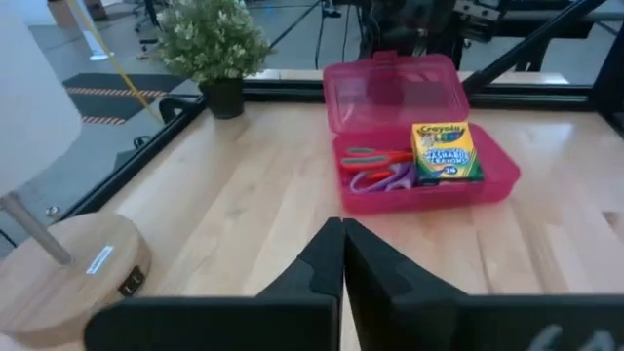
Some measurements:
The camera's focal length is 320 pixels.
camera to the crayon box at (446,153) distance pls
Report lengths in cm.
About 39.0 cm.
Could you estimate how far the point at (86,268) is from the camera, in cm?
The camera is 31.2 cm from the point at (86,268).
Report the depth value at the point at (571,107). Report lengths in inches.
It's about 20.8 in away.
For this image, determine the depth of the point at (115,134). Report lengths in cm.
That's 254.1 cm.
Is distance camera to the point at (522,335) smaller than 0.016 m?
No.
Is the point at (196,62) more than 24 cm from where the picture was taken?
Yes.
